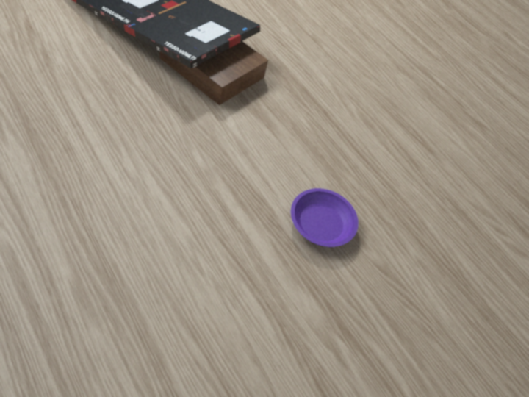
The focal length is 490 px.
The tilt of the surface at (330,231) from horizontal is 0 deg.
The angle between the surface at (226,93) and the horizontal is 90 deg.
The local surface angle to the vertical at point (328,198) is 39 deg.
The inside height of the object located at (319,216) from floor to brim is 8 millimetres.
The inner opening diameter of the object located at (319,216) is 50 millimetres.
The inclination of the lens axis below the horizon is 52 deg.
